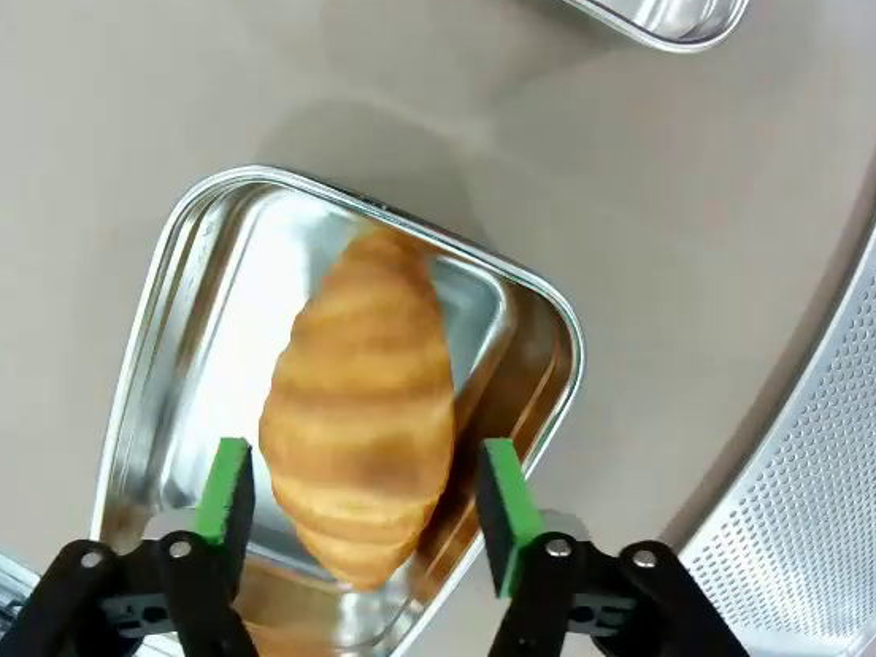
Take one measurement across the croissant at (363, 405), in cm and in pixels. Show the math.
True size ≈ 6.4 cm
Endpoints: (271, 378), (454, 432)
Size in pixels = sqrt((454 - 271)^2 + (432 - 378)^2) = 191 px
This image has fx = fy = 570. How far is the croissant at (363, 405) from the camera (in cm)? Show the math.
Depth = focal length * true size / size in pixels = 570 * 6.4 / 191 = 19.1 cm
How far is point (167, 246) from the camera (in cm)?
15.0
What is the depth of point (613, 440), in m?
0.228
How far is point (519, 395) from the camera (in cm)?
18.8
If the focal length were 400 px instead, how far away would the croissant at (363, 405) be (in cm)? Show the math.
Depth = focal length * true size / size in pixels = 400 * 6.4 / 191 = 13.4 cm
